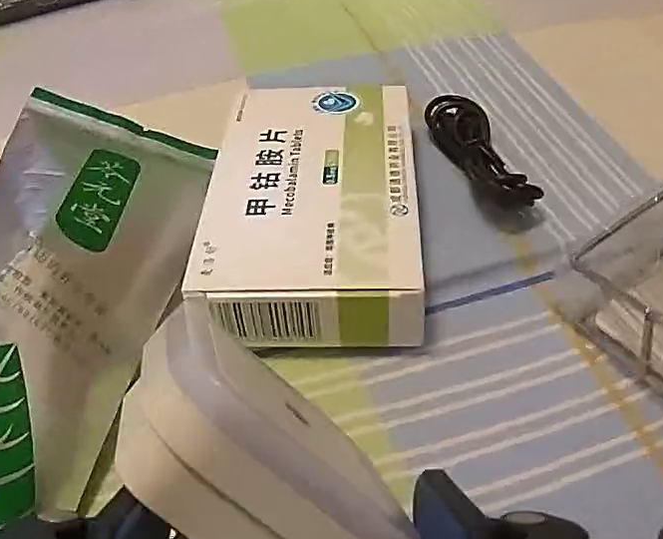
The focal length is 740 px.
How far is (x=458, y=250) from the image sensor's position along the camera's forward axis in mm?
263

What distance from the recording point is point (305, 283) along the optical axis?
0.217 m

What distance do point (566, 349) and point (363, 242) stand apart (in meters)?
0.073

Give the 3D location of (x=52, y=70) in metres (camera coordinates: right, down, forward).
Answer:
(-0.157, -0.114, 0.392)

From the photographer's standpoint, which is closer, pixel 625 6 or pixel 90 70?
pixel 90 70

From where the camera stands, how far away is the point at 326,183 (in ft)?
0.827

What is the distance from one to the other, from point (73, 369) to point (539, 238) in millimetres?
168

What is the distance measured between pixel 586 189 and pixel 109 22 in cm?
30.7

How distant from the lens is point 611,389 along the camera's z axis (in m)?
0.214

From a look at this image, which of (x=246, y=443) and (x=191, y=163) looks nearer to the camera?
(x=246, y=443)

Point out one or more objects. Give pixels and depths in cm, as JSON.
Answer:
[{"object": "white night light", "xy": [248, 478], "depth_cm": 12.7}]

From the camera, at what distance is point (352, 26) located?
404 millimetres

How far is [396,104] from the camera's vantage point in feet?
0.951

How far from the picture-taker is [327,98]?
0.294 m

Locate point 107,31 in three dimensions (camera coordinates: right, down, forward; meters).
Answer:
(-0.135, -0.146, 0.425)

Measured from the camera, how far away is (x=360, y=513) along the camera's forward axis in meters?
0.133

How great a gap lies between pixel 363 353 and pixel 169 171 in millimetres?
100

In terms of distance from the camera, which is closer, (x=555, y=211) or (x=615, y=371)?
(x=615, y=371)
